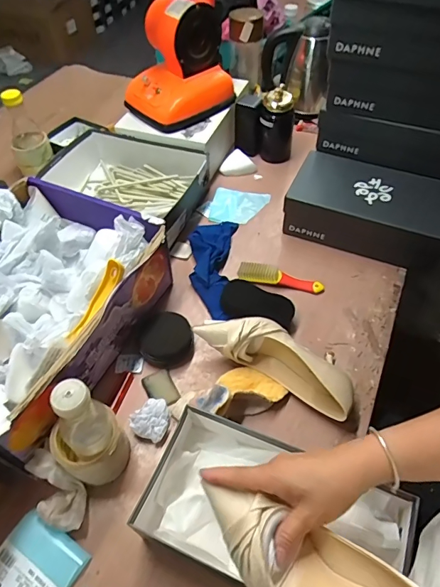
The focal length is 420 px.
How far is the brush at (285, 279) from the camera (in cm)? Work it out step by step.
Edge pixels: (238, 269), (323, 285)
Real span across the line of sight ≈ 16.0 cm
Span in pixels = √((323 − 238)² + (285 − 269)²) = 86 px
Distance from the camera = focal length × real span ÷ span in pixels = 420 × 16.0 ÷ 86 = 78.1 cm
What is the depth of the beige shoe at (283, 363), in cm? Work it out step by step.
Edge pixels: (196, 326), (349, 415)
Real span across the line of sight ≈ 27.4 cm
Span in pixels = √((349 − 196)² + (415 − 326)²) = 177 px
Distance from the camera = focal length × real span ÷ span in pixels = 420 × 27.4 ÷ 177 = 65.0 cm
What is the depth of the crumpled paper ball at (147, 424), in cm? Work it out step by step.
Edge pixels: (153, 398), (153, 443)
Real span across the line of sight ≈ 6.7 cm
Span in pixels = 443 − 398 = 45 px
Distance from the camera = focal length × real span ÷ span in pixels = 420 × 6.7 ÷ 45 = 62.5 cm
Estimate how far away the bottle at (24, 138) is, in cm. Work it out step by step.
Edge pixels: (10, 88), (36, 175)
Real span across the line of sight ≈ 20.5 cm
Span in pixels = √((36 − 10)² + (175 − 88)²) = 91 px
Distance from the camera = focal length × real span ÷ span in pixels = 420 × 20.5 ÷ 91 = 94.6 cm
